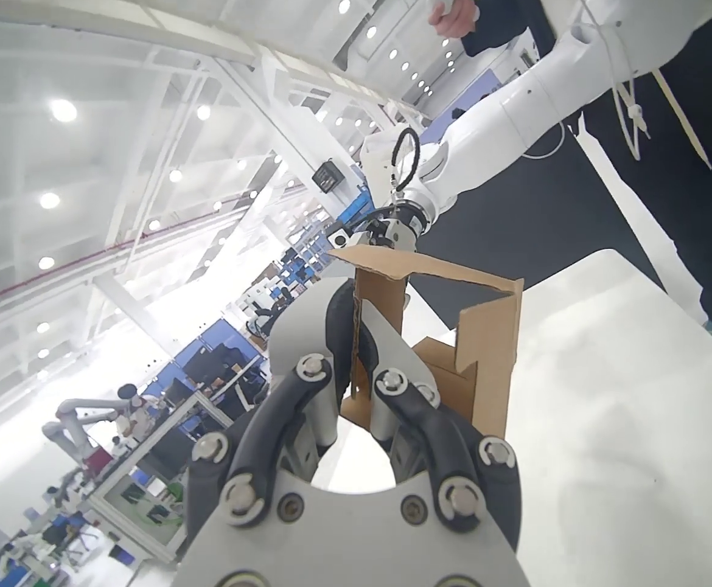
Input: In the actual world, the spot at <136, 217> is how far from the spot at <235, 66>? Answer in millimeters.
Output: 4029 mm
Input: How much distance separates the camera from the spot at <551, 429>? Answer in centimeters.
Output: 32.4 cm
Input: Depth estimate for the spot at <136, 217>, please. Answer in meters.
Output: 6.681 m
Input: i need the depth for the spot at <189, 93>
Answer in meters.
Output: 5.613 m
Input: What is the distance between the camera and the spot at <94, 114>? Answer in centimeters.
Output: 479.3 cm
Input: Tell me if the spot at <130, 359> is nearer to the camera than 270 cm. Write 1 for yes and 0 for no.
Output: 0
